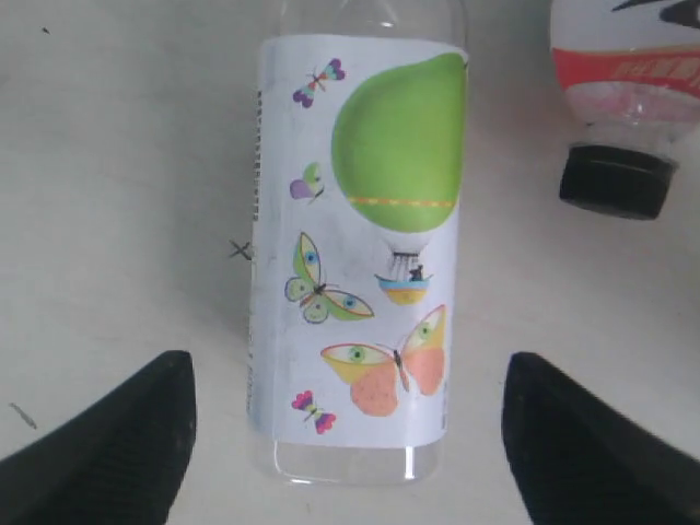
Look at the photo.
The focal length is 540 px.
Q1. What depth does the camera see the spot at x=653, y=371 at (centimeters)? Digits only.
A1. 21.1

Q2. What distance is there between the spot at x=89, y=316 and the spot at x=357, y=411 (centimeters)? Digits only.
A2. 12.0

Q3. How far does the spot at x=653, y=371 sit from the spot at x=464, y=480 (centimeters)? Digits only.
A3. 8.5

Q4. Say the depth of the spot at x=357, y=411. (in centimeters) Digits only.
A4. 14.6

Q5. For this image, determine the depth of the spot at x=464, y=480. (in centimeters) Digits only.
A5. 21.4

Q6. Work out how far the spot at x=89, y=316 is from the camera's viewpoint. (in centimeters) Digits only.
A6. 20.8

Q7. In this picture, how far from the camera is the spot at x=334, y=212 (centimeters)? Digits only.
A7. 14.3

